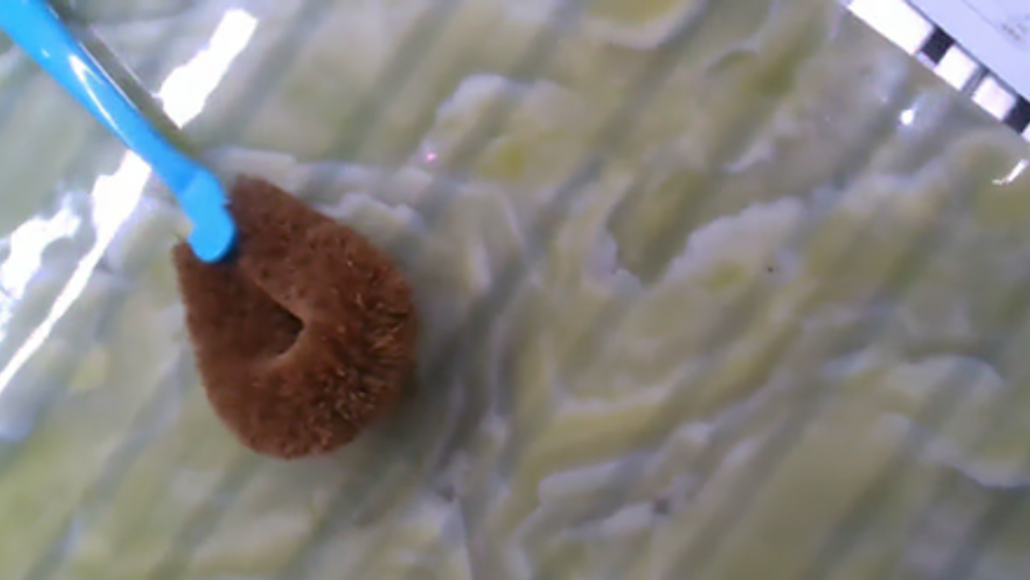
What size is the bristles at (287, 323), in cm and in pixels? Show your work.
Actual size ≈ 7.7 cm
Edges: (213, 406), (365, 238)
Apparent size = sqrt((365 - 213)^2 + (406 - 238)^2) = 227 px
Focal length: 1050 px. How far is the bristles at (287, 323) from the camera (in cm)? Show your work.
Depth = focal length * actual size / apparent size = 1050 * 7.7 / 227 = 35.6 cm
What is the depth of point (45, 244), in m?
0.409
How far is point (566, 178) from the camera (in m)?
0.397
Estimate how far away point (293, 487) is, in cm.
40.5
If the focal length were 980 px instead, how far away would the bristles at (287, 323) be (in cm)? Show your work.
Depth = focal length * actual size / apparent size = 980 * 7.7 / 227 = 33.2 cm
